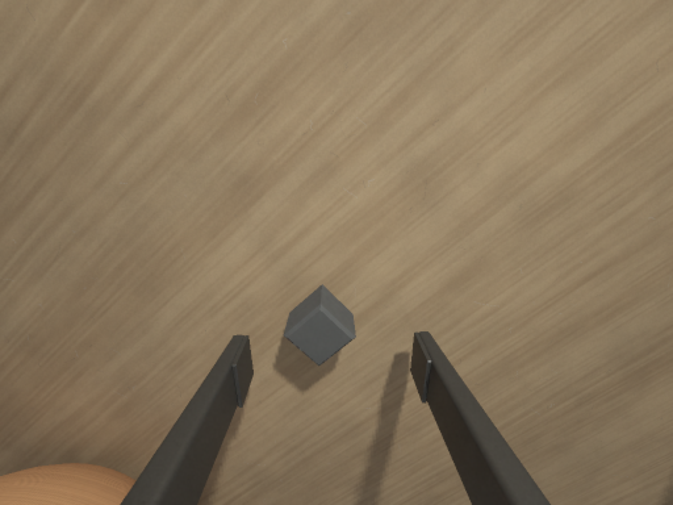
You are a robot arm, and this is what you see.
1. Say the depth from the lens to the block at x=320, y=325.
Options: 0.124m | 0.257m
0.124m
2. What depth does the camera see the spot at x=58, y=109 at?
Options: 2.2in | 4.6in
4.6in
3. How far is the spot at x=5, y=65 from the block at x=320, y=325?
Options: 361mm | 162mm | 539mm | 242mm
162mm
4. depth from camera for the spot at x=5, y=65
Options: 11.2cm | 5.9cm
11.2cm
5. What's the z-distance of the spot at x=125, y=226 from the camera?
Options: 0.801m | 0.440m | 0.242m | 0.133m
0.133m
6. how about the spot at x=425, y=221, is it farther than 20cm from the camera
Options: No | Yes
No
